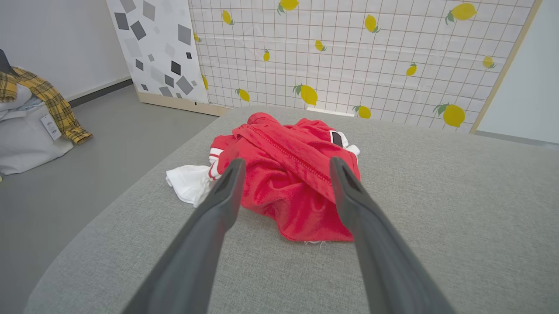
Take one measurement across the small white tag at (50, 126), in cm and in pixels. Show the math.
Physical span ≈ 10.9 cm
Endpoints: (44, 116), (58, 137)
Apparent span = √((58 - 44)² + (137 - 116)²) = 25 px
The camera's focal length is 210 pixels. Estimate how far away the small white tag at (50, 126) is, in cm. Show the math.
Distance from the camera = focal length × physical span / apparent span = 210 × 10.9 / 25 = 91.6 cm
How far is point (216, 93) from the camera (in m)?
1.158
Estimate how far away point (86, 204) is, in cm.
75.9
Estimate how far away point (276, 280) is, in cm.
19.6
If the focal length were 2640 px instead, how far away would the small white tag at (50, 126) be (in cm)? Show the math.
Distance from the camera = focal length × physical span / apparent span = 2640 × 10.9 / 25 = 1151.0 cm
